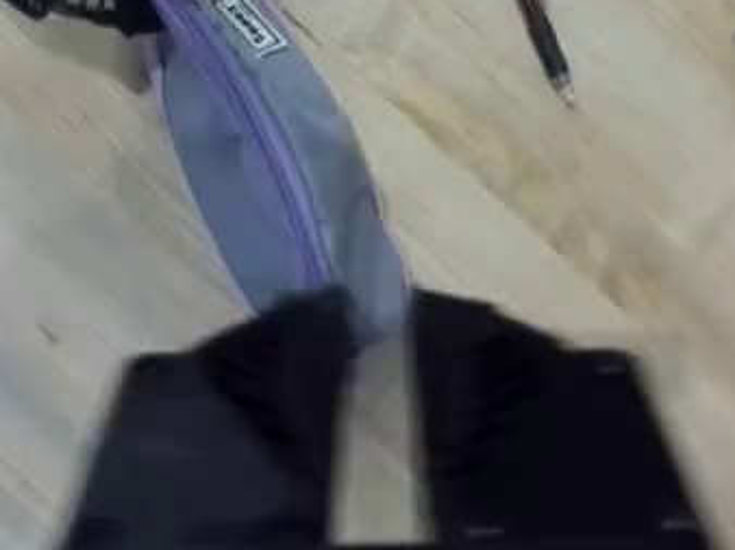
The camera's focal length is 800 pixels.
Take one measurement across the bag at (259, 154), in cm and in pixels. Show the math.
Physical span ~ 8.0 cm
Endpoints: (190, 186), (345, 117)
Span in pixels = sqrt((345 - 190)**2 + (186 - 117)**2) = 170 px
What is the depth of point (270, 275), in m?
0.360
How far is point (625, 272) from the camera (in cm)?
42.4
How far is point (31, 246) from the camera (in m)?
0.417
